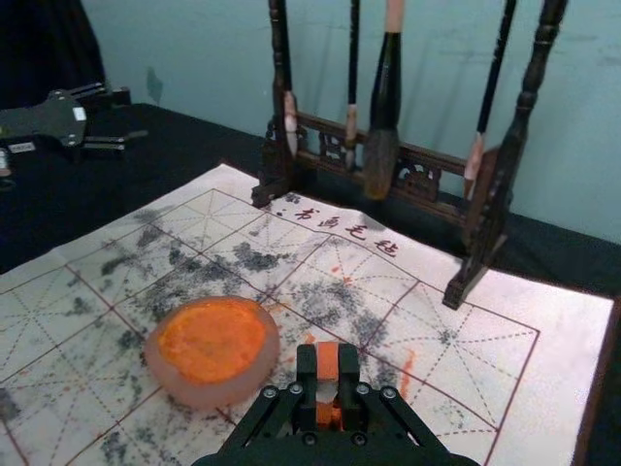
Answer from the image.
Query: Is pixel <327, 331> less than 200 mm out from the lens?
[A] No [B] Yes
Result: A
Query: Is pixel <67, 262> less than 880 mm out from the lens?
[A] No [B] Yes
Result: B
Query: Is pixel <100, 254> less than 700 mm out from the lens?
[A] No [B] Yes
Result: B
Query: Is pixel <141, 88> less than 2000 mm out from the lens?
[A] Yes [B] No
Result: A
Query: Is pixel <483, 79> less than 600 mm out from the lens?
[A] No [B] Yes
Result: B
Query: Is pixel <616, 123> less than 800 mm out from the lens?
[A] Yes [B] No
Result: A
